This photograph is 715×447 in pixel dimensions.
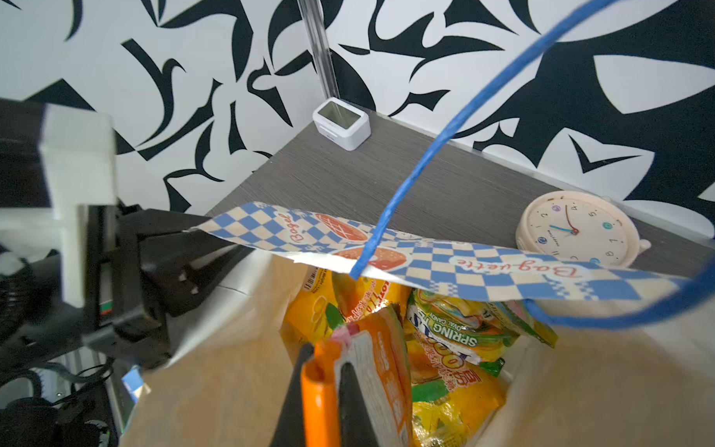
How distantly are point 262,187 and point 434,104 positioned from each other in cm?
40.8

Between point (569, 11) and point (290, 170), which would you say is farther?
point (290, 170)

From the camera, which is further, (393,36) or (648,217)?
(393,36)

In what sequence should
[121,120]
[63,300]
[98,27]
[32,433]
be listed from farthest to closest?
1. [121,120]
2. [98,27]
3. [32,433]
4. [63,300]

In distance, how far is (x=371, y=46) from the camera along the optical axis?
573 mm

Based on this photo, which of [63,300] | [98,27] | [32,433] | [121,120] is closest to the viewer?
[63,300]

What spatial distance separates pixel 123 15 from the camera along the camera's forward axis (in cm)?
39.7

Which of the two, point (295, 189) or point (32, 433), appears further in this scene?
point (295, 189)

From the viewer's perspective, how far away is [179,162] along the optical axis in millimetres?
554

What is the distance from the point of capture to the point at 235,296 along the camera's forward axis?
7.83 inches

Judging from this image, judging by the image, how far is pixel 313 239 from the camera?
191 millimetres

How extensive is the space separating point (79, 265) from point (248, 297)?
0.103 meters

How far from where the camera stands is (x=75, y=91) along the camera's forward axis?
39.4cm

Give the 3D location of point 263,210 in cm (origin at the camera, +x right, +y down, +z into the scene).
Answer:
(-7.4, -1.0, 19.9)

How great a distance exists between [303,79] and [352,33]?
170 mm

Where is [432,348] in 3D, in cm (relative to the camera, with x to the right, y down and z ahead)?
(8.9, 14.1, 32.0)

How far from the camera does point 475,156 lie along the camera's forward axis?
1.692 ft

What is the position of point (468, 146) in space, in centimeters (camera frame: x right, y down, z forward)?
(22.8, -14.9, 56.4)

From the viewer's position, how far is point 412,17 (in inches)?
18.73

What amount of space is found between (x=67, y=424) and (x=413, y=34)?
77.6 centimetres

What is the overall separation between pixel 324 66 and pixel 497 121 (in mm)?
446

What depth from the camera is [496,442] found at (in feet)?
0.872

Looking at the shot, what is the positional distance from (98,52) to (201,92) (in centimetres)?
16.0
